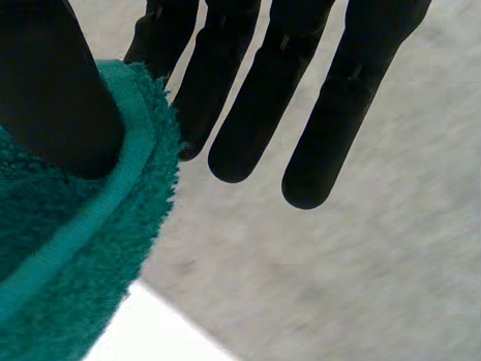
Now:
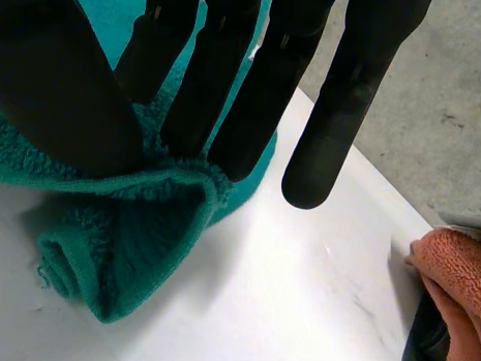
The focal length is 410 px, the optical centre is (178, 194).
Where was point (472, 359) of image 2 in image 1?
out of view
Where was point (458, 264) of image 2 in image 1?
out of view
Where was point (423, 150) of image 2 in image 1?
[291, 356]
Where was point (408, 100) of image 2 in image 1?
[267, 316]
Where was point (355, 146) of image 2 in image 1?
[237, 358]
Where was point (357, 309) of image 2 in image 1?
out of view
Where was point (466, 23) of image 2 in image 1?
[290, 255]
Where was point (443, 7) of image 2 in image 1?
[271, 245]
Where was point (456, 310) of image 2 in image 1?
out of view
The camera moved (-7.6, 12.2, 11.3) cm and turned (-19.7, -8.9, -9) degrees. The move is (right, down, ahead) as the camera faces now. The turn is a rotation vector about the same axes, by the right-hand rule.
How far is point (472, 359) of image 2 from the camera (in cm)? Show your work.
Match in image 1: out of view, so can't triangulate
Depth ~ 20.8 cm
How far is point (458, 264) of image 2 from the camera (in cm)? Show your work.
Match in image 1: out of view, so can't triangulate
Depth ~ 24.1 cm
